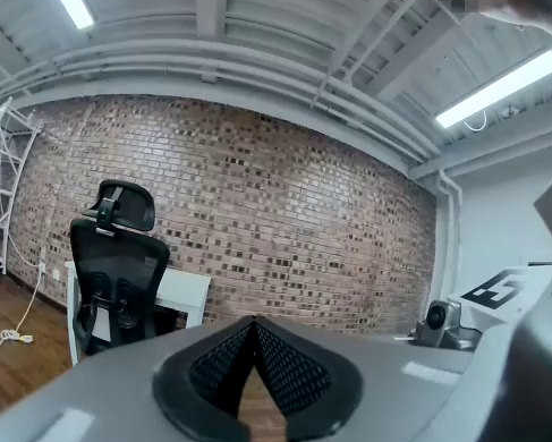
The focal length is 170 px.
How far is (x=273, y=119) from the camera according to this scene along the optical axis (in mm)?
1593

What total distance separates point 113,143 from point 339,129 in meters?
2.325

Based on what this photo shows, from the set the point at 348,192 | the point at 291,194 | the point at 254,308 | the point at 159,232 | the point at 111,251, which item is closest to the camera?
the point at 111,251

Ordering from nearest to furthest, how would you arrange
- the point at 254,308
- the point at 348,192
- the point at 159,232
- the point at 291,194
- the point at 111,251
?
the point at 111,251, the point at 159,232, the point at 254,308, the point at 291,194, the point at 348,192

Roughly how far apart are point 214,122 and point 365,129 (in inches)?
60.67

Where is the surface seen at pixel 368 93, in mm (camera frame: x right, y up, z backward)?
(980, 1312, -1475)

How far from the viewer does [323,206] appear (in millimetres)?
1611

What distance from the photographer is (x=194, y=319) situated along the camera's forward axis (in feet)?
2.238

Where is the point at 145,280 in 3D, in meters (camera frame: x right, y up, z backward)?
(-0.545, -0.247, -0.569)

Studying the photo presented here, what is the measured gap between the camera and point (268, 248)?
1413mm

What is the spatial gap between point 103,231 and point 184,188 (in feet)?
2.897

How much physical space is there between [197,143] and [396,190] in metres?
2.271

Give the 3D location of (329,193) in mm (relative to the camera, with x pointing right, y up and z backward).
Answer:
(517, 271, -1648)

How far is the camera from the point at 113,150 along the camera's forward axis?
1.121 metres

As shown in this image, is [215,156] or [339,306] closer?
[215,156]

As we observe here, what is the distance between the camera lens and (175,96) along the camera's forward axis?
1.344 metres

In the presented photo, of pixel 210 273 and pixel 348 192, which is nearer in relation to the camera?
pixel 210 273

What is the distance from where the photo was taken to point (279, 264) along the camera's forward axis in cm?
142.4

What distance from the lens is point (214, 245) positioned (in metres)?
1.293

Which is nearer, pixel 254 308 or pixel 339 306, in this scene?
pixel 254 308

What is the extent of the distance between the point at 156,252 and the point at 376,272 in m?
2.010

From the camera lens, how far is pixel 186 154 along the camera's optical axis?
4.320ft

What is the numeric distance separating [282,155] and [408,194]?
176.8 cm
